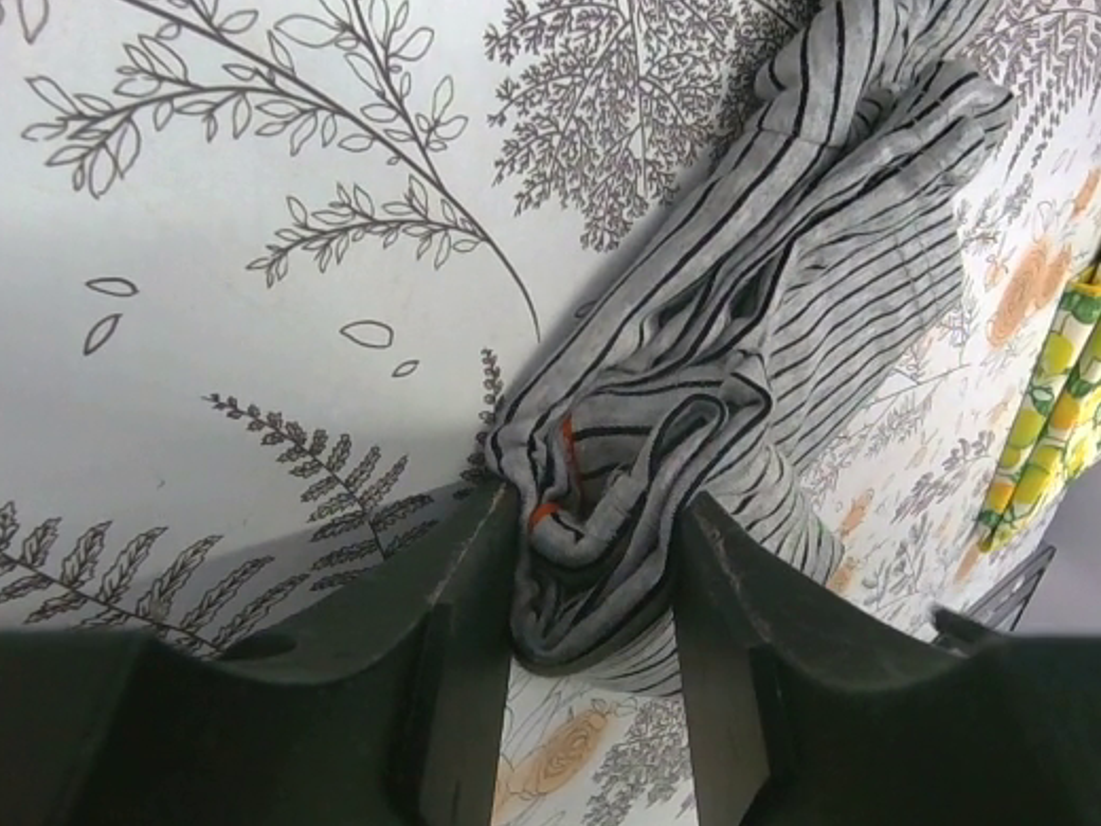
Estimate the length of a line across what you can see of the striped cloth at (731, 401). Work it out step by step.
Physical size ~ 13.5 cm
Endpoints: (534, 668), (975, 72)
Size in pixels = sqrt((975 - 534)**2 + (668 - 72)**2) = 741 px
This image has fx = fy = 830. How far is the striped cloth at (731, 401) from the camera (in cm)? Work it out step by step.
Depth = focal length * physical size / size in pixels = 830 * 13.5 / 741 = 15.1 cm
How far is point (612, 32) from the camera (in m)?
0.124
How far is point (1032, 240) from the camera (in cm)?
31.6
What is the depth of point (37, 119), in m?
0.077
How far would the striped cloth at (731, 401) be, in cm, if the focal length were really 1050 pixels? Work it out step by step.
Depth = focal length * physical size / size in pixels = 1050 * 13.5 / 741 = 19.1 cm
